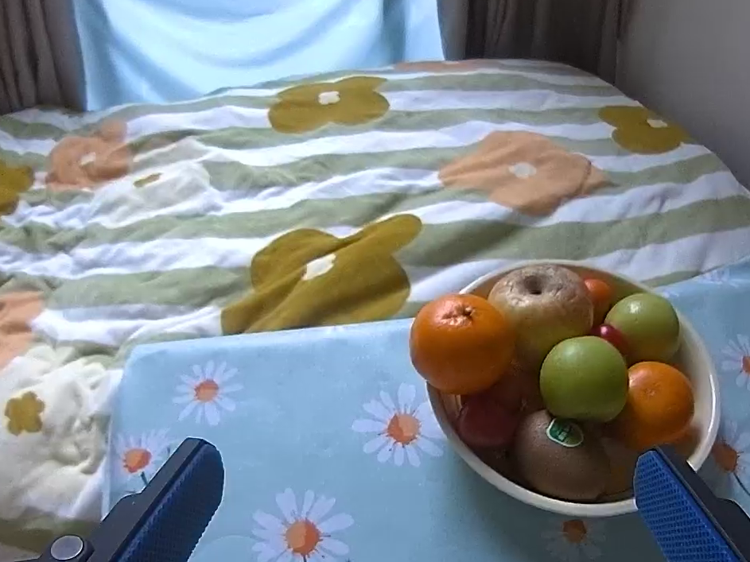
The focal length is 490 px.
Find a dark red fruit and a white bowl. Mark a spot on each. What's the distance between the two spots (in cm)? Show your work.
Dark red fruit: at (484, 422), depth ~ 26.6 cm
White bowl: at (693, 358), depth ~ 31.5 cm
Offset in the image plane ~ 16.0 cm
Depth offset = 31.5 - 26.6 = 4.9 cm
Distance = sqrt(offset in the image plane**2 + depth offset**2) = sqrt(16.0**2 + 4.9**2) = 16.7 cm
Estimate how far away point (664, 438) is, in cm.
26.2
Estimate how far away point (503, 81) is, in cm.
108.0
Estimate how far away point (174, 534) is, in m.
0.083
